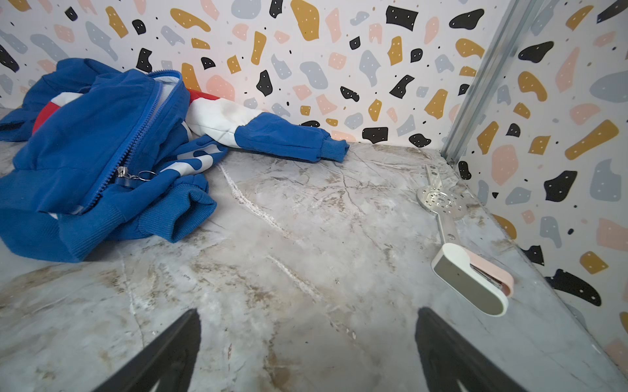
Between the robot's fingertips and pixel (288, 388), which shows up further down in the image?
Pixel (288, 388).
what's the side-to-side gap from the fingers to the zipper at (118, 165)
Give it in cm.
20.0 centimetres left.
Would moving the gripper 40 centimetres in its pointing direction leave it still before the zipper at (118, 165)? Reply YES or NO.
NO.
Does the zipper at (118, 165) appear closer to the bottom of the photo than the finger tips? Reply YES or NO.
NO.
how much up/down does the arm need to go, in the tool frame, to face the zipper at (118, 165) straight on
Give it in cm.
0.8 centimetres up.
